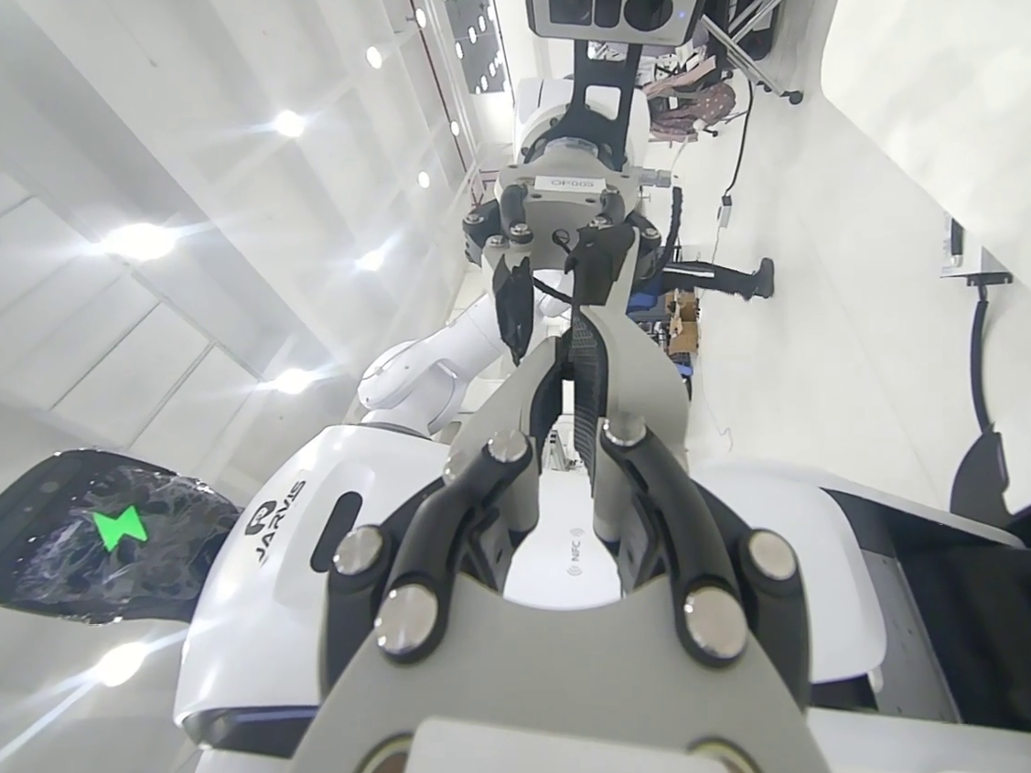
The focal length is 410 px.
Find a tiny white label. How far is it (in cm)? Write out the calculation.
Position in the image: (546, 182)
Edge pixels: (535, 182), (605, 187)
Apparent size = sqrt((605 - 535)^2 + (187 - 182)^2) = 70 px
Actual size ≈ 3.5 cm
Depth = focal length * actual size / apparent size = 410 * 3.5 / 70 = 20.5 cm
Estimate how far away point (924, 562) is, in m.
0.55
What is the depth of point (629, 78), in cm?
21.2
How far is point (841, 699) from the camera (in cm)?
31.1
